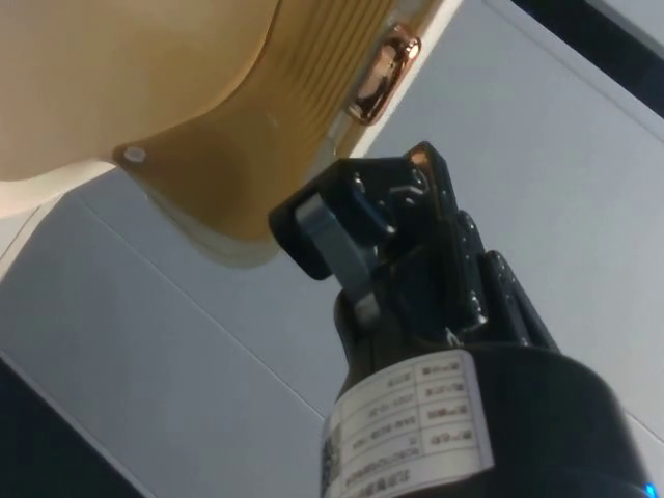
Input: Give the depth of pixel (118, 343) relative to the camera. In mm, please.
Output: 1387 mm
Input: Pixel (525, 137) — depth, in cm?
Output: 116.1 cm
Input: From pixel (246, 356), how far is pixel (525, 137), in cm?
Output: 70.3 cm
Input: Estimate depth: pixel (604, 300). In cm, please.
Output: 117.1 cm
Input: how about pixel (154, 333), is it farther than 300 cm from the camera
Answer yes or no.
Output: no
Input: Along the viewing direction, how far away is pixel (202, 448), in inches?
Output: 54.2 in
